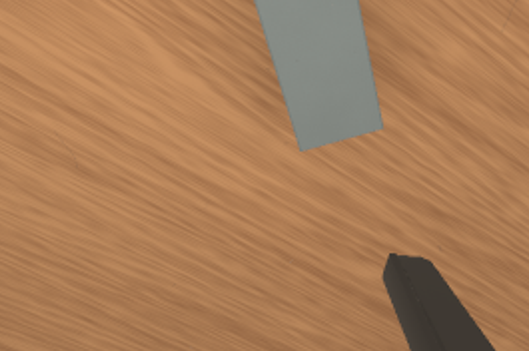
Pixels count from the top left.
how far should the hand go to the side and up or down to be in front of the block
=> right: 4 centimetres; up: 2 centimetres
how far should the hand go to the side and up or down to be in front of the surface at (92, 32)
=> left: 3 centimetres; up: 1 centimetre
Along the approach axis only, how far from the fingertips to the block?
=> 9 centimetres
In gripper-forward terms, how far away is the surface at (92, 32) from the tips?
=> 12 centimetres
